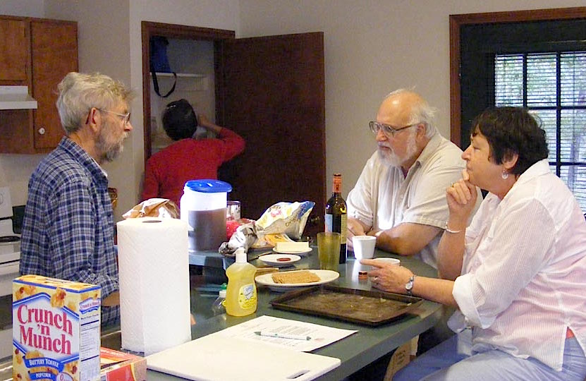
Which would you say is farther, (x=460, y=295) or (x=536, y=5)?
(x=536, y=5)

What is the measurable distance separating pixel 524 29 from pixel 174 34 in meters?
2.17

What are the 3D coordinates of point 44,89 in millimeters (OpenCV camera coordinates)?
(-1467, -598, 4352)

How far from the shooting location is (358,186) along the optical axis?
3414 millimetres

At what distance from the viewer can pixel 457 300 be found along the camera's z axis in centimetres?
215

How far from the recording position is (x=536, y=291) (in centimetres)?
216

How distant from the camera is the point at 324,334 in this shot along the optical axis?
1.83 m

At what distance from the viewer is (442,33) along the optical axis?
4.55 meters

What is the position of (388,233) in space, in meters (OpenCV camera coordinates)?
(0.39, 0.17, 2.96)

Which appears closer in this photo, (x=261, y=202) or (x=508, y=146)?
(x=508, y=146)

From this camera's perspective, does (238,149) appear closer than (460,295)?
No

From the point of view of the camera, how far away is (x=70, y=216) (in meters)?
2.26

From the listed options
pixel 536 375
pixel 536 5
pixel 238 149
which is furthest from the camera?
pixel 238 149

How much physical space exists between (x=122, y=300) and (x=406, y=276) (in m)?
0.90

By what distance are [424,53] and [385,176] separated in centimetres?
161

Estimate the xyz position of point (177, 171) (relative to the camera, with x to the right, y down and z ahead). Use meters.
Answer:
(-0.71, -0.11, 4.49)

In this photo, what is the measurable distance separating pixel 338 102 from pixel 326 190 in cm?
60

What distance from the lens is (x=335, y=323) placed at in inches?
76.7

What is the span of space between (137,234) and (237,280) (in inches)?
15.9

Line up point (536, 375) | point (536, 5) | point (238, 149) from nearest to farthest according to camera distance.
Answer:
point (536, 375) < point (536, 5) < point (238, 149)

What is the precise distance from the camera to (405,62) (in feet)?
15.4

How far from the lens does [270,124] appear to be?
5.08 metres

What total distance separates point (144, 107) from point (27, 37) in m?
0.77
